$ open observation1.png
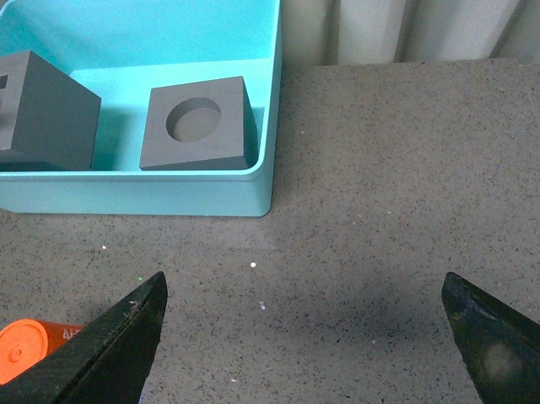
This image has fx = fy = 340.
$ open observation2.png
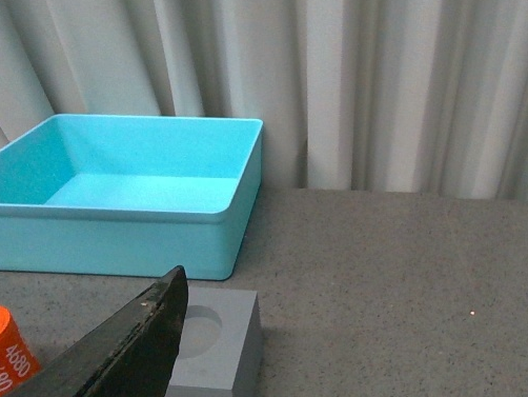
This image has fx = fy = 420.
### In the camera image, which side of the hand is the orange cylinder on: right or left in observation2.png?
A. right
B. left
B. left

